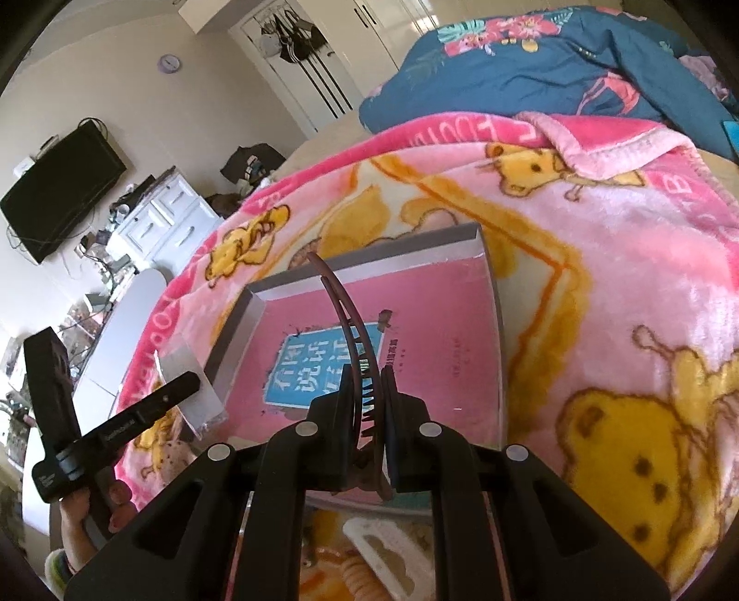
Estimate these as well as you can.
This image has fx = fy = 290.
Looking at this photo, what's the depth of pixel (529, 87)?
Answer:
11.2 inches
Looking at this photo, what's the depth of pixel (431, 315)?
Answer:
9.5 inches
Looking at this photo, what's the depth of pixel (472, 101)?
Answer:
13.2 inches
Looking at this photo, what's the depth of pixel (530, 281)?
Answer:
8.3 inches
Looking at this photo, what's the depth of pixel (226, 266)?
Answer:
20.7 inches
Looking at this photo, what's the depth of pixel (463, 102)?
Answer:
13.6 inches
